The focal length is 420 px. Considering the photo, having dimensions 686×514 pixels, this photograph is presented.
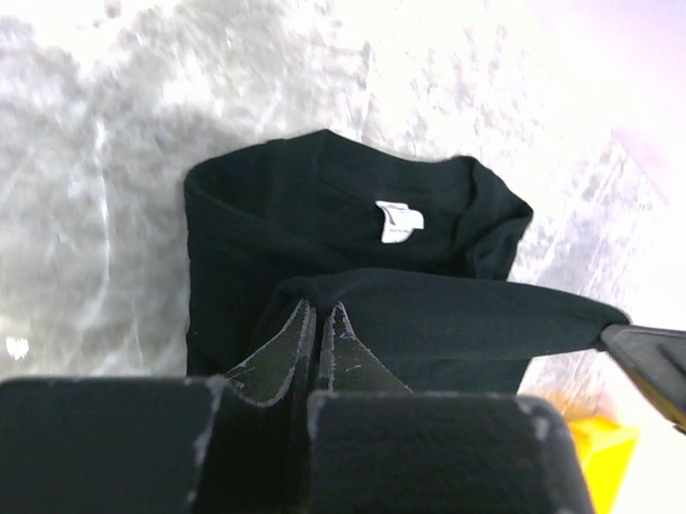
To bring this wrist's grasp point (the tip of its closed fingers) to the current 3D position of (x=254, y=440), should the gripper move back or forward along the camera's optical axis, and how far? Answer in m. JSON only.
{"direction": "back", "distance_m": 0.101}

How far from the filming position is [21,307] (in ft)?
0.523

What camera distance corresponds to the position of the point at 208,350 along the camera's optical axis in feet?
0.678

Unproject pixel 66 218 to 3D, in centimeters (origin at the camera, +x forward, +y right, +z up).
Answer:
(16.1, -10.6, 1.6)

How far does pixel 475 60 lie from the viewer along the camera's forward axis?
0.283 metres

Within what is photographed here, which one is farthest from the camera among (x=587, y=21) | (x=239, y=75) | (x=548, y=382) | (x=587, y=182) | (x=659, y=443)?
(x=659, y=443)

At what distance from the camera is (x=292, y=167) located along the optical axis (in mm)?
214

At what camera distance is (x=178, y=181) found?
0.183 m

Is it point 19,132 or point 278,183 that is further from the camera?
point 278,183

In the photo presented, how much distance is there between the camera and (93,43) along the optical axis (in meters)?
0.152

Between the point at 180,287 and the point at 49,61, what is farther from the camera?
the point at 180,287

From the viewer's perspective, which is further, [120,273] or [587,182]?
[587,182]

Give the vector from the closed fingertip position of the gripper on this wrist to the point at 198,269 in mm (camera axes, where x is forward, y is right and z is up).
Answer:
(47, -61, 13)

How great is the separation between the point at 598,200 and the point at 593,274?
0.331 feet

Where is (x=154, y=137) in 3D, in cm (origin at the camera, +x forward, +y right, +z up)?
(17.3, -7.8, 5.1)

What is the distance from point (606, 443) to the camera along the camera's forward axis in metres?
0.555

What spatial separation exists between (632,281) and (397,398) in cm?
74.1

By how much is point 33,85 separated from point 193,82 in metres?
0.057

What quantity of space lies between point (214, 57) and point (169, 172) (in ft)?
0.176

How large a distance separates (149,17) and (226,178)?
69 millimetres

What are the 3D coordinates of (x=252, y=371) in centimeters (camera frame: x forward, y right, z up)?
(8.3, -1.8, -2.2)

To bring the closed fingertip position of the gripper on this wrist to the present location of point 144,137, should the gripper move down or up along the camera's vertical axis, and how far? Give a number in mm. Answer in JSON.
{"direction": "up", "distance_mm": 68}

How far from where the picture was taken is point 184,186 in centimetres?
18.1

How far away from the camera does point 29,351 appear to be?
0.540 feet

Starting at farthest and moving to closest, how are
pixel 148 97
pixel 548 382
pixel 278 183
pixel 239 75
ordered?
pixel 548 382 > pixel 278 183 > pixel 239 75 > pixel 148 97

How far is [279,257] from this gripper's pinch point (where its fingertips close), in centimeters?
7.2

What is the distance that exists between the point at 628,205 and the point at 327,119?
48.9 centimetres
